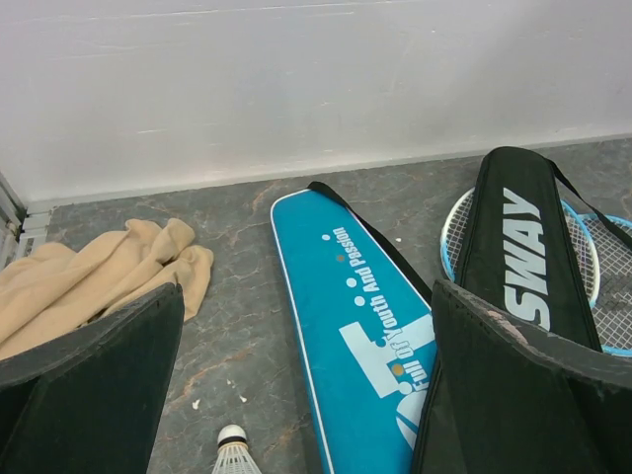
Input: Would shifting the gripper to the left, as the camera sees it, shrink its sideways misalignment with the shuttlecock @ (233, 446)?
(1) yes
(2) no
Output: 1
Input: Between the tan cloth @ (56, 286) and the image centre, which has the larger pixel x-coordinate, the centre or the object?
(1) the object
(2) the centre
Output: 2
Input: Moving sideways at a steady speed, the tan cloth @ (56, 286) would exit the picture slowest by heading which way, left or right?
(1) right
(2) left
Output: 1
